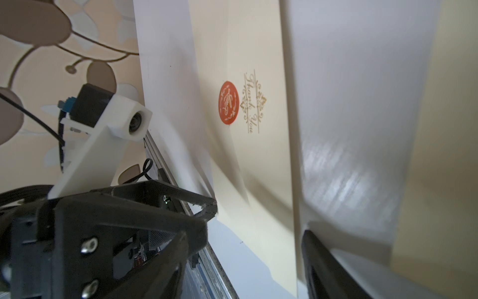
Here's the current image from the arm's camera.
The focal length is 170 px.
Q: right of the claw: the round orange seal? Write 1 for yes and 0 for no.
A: 0
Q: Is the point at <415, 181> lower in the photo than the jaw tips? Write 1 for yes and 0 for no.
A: 0
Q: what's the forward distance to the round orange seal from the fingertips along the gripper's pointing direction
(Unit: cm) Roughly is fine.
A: 7
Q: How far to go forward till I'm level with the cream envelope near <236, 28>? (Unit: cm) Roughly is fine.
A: 7
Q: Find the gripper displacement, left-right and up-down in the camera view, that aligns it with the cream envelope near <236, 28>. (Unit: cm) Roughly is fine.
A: 1 left and 10 up
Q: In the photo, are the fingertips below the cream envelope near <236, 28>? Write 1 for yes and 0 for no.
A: 1
